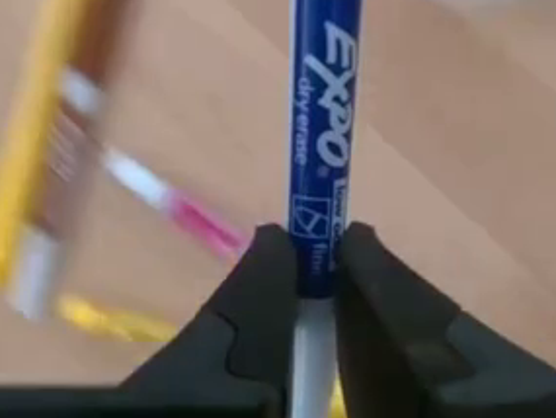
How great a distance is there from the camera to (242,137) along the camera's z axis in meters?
0.229

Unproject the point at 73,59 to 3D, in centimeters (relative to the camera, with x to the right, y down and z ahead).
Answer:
(-8.1, -5.9, 24.5)

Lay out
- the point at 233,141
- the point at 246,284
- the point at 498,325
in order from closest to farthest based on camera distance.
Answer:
the point at 246,284, the point at 498,325, the point at 233,141

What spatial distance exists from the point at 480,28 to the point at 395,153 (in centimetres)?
5.2

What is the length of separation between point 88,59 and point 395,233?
13.7 cm

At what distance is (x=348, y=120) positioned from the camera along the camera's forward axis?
0.313 ft

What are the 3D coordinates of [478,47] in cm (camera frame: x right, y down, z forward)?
(6.8, -5.5, 21.4)

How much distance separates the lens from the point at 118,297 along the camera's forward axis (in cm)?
23.3

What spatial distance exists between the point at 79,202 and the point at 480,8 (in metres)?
0.163

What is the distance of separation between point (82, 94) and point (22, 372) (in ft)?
0.354

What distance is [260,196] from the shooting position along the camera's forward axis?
22.5 cm

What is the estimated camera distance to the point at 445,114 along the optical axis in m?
0.214

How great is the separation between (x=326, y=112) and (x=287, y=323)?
0.114ft

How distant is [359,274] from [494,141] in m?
0.140

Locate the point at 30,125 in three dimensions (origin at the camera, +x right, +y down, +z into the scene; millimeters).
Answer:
(-97, -33, 243)

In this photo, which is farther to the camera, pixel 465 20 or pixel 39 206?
pixel 39 206

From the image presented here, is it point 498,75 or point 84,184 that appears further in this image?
point 84,184

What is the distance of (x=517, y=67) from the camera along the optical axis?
21.0cm

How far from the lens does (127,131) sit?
0.240 metres

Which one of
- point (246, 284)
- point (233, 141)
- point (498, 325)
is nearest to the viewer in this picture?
point (246, 284)

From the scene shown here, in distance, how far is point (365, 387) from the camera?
8.7cm

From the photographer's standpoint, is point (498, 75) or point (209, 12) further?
point (209, 12)

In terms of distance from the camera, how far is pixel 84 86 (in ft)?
0.808
